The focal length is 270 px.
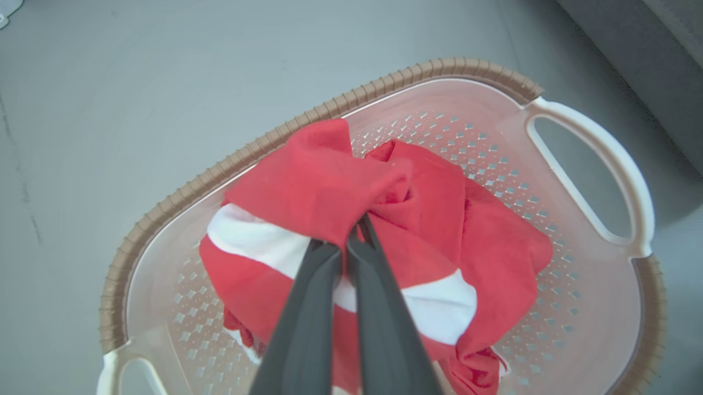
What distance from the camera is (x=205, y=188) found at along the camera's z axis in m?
0.17

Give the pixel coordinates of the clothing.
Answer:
[307, 186]

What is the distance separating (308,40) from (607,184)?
1.402ft

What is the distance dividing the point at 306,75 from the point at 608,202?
0.41m

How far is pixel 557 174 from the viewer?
6.90 inches

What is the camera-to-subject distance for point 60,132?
321mm

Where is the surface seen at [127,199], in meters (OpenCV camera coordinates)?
(-0.268, 0.014, 0.309)

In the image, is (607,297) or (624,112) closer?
(607,297)

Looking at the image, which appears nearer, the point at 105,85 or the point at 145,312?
the point at 145,312

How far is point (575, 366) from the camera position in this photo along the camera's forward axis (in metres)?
0.16

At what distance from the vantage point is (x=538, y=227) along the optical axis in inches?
8.05

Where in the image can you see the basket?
(384, 88)

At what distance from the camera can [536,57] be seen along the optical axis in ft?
1.20

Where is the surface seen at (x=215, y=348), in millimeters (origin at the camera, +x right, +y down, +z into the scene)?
(-110, 129, 209)

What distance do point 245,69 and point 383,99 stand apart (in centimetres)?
24.3

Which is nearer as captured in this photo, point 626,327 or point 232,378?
point 626,327

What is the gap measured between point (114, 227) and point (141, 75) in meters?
0.20

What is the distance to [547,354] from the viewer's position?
180 mm

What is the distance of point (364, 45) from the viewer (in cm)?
35.9
